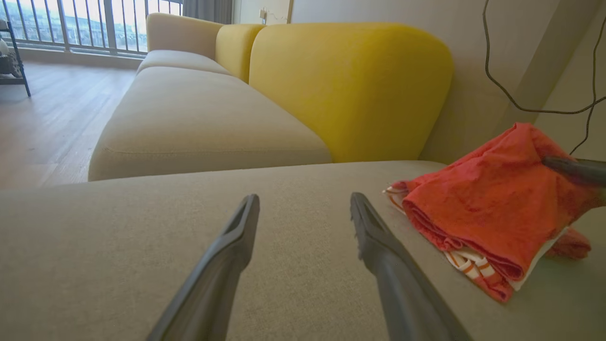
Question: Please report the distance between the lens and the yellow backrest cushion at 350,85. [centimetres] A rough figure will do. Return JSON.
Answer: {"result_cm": 65}

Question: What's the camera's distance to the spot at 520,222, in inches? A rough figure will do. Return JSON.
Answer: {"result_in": 10}

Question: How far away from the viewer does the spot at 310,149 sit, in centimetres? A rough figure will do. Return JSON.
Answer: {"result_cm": 64}

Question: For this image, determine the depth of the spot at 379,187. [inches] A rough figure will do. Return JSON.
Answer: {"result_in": 15}

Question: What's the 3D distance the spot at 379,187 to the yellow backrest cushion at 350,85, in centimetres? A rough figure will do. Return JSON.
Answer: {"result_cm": 39}

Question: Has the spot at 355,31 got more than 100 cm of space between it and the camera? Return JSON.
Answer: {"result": false}

